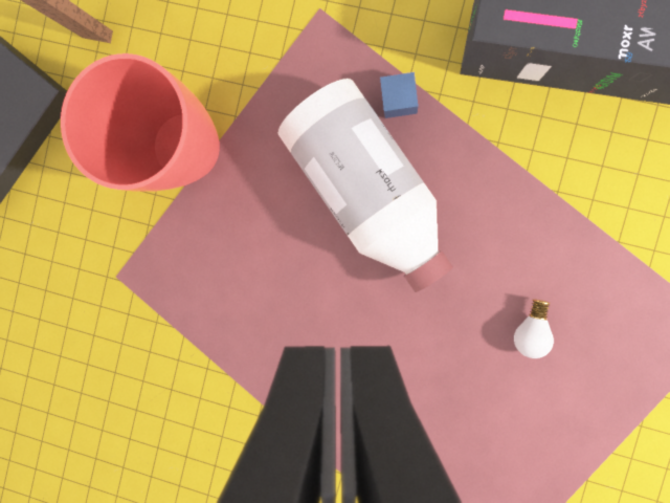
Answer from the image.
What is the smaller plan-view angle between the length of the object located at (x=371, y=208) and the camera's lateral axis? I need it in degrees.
55

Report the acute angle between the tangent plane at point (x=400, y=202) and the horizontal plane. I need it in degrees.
19

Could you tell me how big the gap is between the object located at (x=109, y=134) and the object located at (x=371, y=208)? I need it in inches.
1.7

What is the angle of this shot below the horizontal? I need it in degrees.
82

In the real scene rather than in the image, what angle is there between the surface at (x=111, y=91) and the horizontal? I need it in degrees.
85

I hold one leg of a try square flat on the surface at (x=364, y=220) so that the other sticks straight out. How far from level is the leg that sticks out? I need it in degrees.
62

